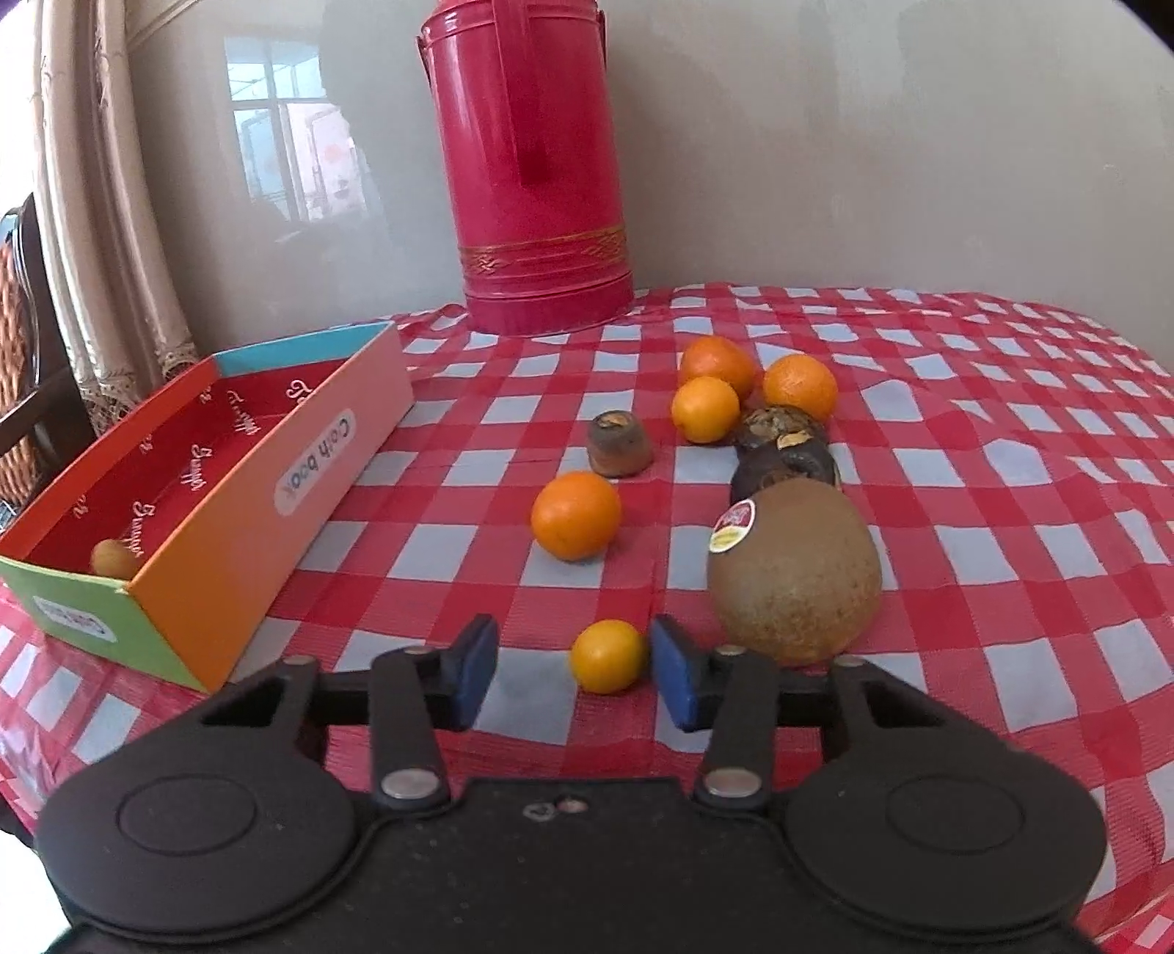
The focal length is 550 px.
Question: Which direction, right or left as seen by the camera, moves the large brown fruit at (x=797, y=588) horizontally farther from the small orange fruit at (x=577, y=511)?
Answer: Right.

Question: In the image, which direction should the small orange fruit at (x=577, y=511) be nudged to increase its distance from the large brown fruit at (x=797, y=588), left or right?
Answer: Left.

